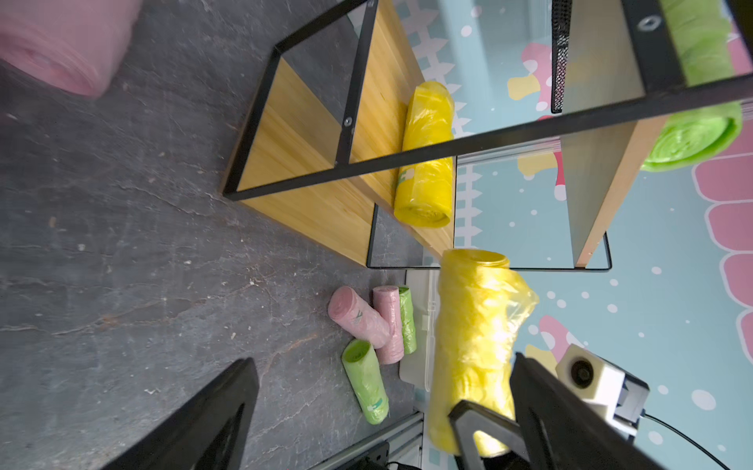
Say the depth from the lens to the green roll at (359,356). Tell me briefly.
It's 43.3 centimetres away.
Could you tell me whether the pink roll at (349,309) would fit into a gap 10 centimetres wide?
Yes.
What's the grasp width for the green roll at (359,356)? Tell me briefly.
I'd say 4.9 centimetres.
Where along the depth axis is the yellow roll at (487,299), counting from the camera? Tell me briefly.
That's 16.8 centimetres.
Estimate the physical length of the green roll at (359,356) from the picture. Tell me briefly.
14.3 centimetres, roughly.
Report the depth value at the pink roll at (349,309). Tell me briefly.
It's roughly 39.7 centimetres from the lens.
